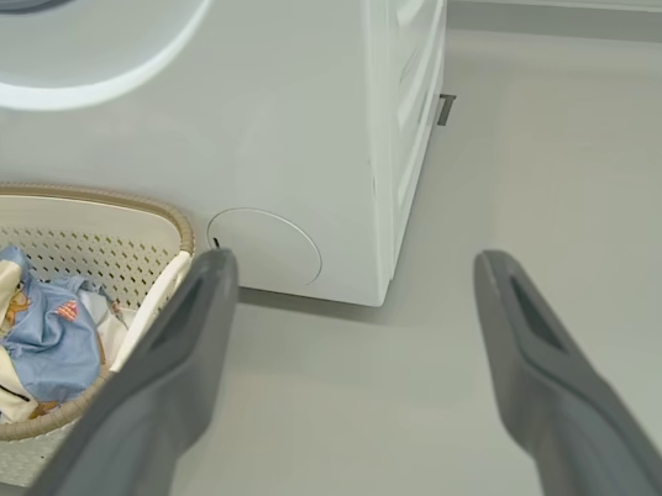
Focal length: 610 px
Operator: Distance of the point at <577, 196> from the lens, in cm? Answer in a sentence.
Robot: The photo places the point at <577, 196> at a depth of 70.3 centimeters.
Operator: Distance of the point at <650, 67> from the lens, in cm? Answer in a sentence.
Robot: The photo places the point at <650, 67> at a depth of 90.9 centimeters.
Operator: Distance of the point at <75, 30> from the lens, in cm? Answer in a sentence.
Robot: The photo places the point at <75, 30> at a depth of 45.6 centimeters.
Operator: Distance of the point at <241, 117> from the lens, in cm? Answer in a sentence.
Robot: The photo places the point at <241, 117> at a depth of 44.8 centimeters.
